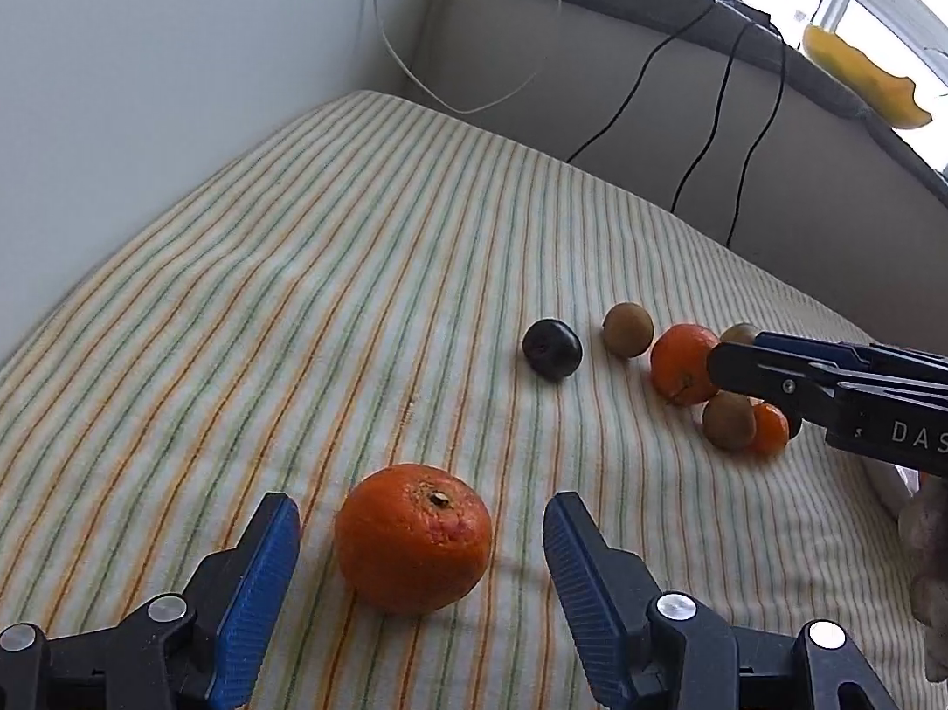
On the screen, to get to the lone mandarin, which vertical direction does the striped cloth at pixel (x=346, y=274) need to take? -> down
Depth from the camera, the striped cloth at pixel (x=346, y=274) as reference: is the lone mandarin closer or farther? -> closer
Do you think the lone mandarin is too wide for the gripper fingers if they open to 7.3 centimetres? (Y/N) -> N
